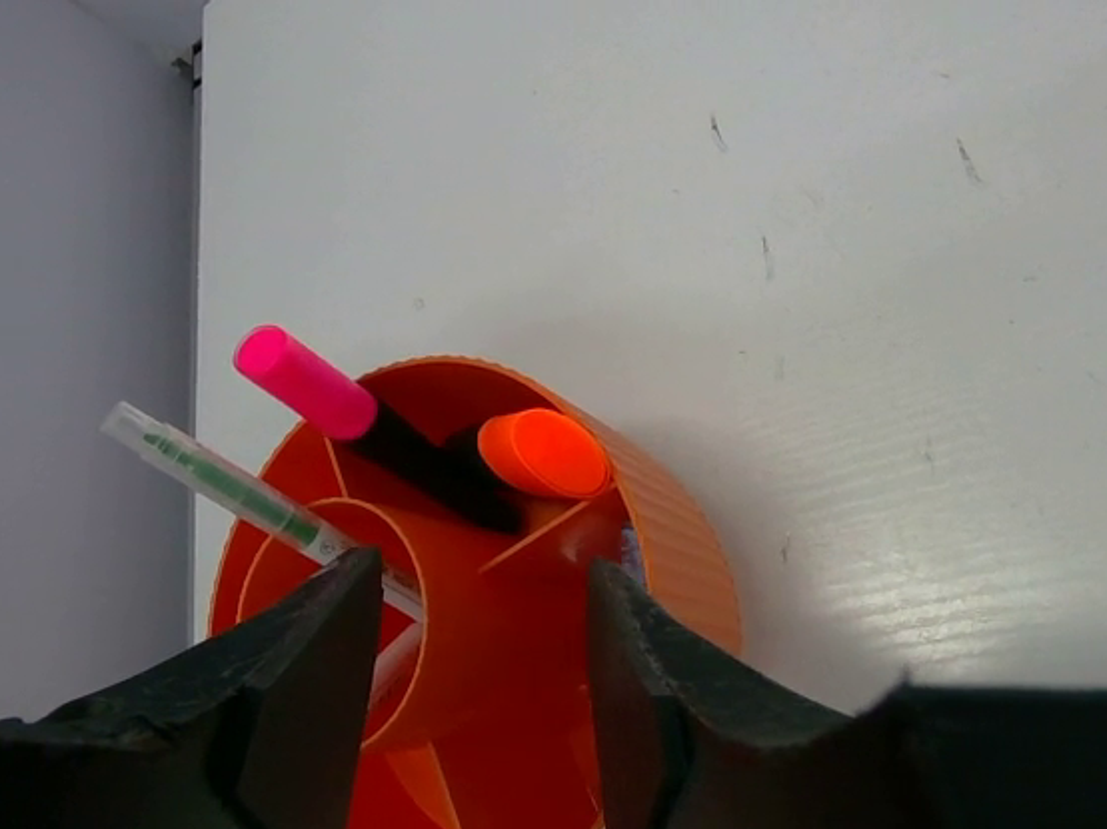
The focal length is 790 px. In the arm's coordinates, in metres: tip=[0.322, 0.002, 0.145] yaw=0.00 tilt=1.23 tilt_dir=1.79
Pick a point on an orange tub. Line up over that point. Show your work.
Orange tub: pixel (476, 814)
Spot straight below the gripper: (698, 636)
Error right in the picture ≈ -0.029 m
Error up in the picture ≈ -0.049 m
Picture right, in the arm's axes = (cos(yaw), sin(yaw)) = (cos(0.00), sin(0.00)) = (1.000, 0.000)
Picture up, in the arm's axes = (-sin(yaw), cos(yaw)) = (0.000, 1.000)
Move = error right × picture right + error up × picture up = -0.029 × (1.000, 0.000) + (-0.049) × (0.000, 1.000) = (-0.029, -0.049) m
Target = tip + move = (0.322, 0.002) + (-0.029, -0.049) = (0.293, -0.047) m
Distance to move = √((-0.029)² + (-0.049)²) = 0.057 m
Lined up already (within 0.02 m)? 0.057 ≥ 0.02, so no
